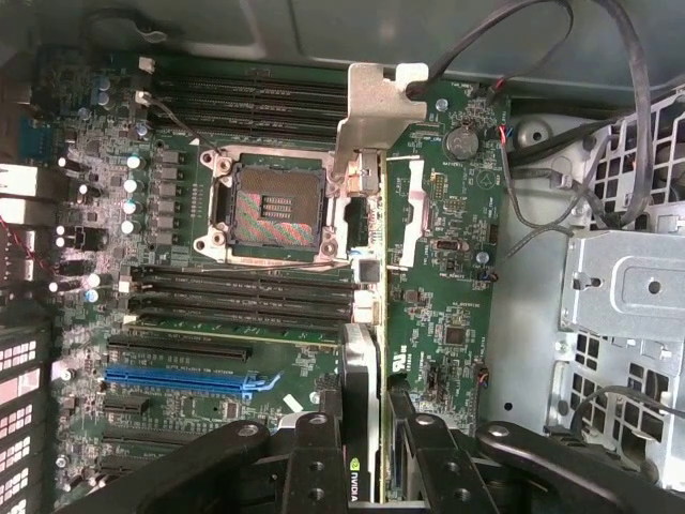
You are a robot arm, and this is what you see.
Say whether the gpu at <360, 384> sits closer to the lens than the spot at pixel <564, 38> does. Yep
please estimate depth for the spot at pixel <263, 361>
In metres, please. 0.276 m
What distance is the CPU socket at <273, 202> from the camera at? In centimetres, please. 27.0 cm
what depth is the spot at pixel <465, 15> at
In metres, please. 0.201 m
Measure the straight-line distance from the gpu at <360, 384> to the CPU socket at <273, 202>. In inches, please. 6.4 in
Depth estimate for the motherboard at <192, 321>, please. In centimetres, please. 26.8 cm
